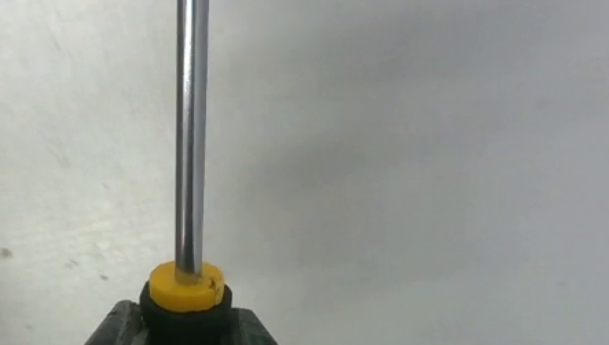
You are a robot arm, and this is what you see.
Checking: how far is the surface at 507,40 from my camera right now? Maybe 23.4 centimeters.
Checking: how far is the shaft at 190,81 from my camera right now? Maybe 11.9 centimeters.
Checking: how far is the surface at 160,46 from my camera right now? Maybe 21.5 centimeters.
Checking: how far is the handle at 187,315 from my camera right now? Maybe 11.8 centimeters.
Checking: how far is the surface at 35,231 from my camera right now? Maybe 23.0 centimeters.
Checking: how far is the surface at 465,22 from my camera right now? Maybe 23.0 centimeters.
